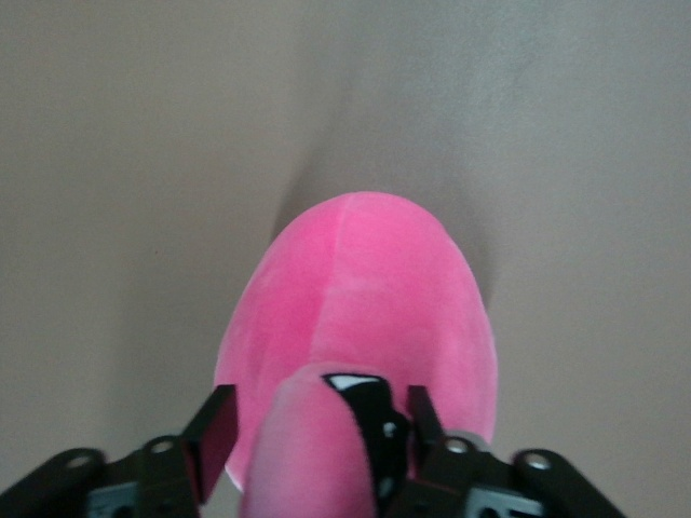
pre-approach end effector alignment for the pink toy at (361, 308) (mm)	right: 15, up: 45
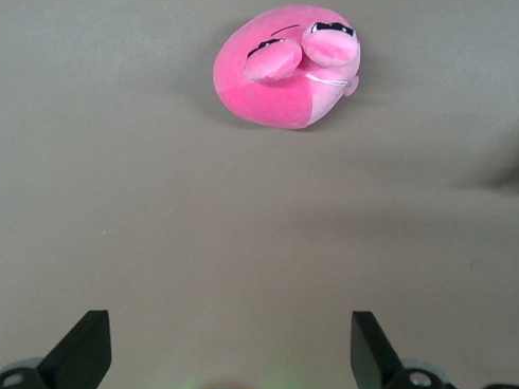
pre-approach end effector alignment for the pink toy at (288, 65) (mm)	right: 40, up: 156
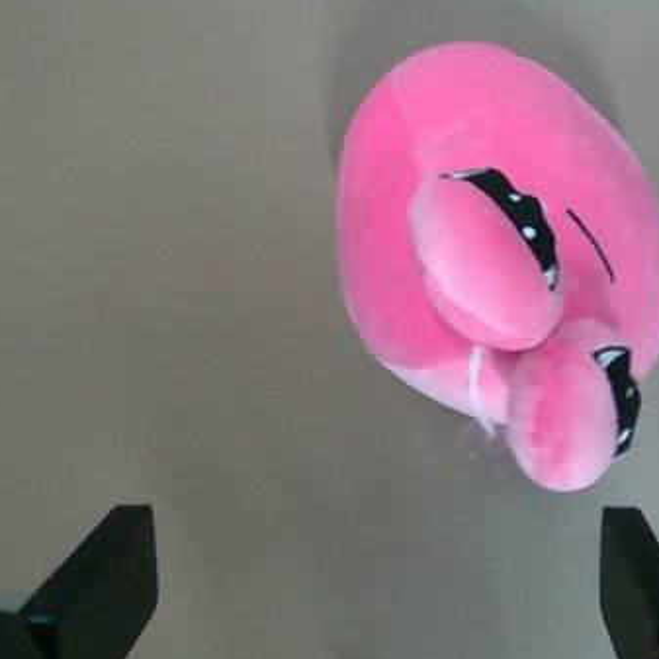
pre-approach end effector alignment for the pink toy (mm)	right: 33, up: 55
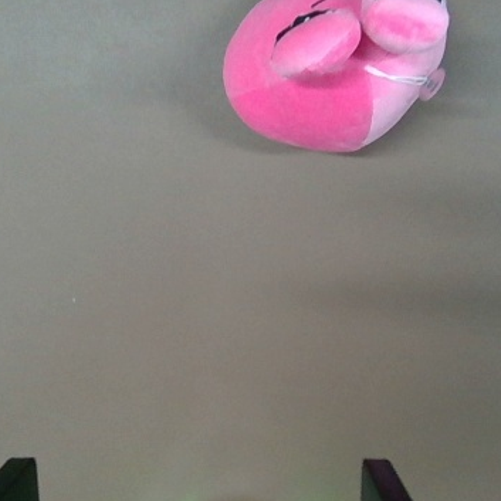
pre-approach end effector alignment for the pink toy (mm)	right: 71, up: 189
